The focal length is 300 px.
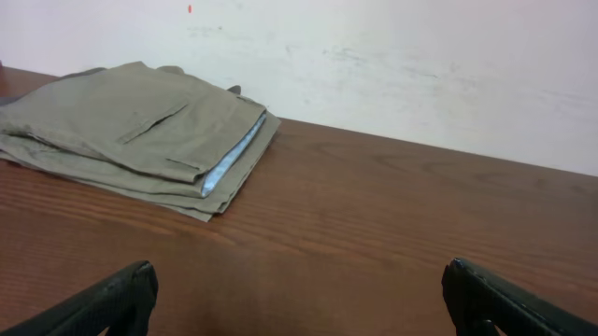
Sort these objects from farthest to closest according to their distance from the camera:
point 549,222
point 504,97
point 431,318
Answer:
point 504,97, point 549,222, point 431,318

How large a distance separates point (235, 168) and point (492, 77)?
0.494 meters

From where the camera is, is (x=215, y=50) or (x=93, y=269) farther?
(x=215, y=50)

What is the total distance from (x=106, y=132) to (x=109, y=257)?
17.3cm

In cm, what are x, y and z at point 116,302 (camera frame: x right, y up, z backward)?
(-4.6, -3.4, -7.6)

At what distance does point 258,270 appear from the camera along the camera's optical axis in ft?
0.952

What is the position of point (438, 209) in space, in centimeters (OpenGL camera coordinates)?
(20.0, -5.9, -43.8)

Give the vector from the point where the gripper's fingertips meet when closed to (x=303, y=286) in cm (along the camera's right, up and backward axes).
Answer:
(0.3, -7.7, -19.0)

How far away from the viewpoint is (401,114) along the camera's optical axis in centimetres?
59.3

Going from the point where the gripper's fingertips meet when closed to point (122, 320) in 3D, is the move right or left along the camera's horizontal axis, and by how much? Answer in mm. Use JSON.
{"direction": "left", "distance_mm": 48}

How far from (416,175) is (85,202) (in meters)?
0.466

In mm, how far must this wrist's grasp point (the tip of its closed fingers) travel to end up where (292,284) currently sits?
204

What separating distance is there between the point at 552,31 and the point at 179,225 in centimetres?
65.7

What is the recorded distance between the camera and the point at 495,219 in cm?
44.4

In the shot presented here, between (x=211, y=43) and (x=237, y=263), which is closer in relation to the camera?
(x=237, y=263)

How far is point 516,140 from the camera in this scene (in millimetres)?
616

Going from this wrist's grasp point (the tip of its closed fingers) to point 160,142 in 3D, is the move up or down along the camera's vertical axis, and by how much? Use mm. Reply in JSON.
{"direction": "up", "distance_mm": 67}

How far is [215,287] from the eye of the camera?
0.265 meters

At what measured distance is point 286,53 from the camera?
1.769ft

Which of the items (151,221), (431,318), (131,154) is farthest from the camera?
(131,154)

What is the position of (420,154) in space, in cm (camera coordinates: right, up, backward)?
(23.2, 2.8, -58.6)

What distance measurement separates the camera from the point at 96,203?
12.63 inches

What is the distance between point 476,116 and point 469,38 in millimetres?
151

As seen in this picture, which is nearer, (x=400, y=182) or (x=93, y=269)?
(x=93, y=269)

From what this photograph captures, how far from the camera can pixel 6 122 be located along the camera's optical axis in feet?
1.179

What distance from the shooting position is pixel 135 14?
1.681 ft

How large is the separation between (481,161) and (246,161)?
19.22 inches
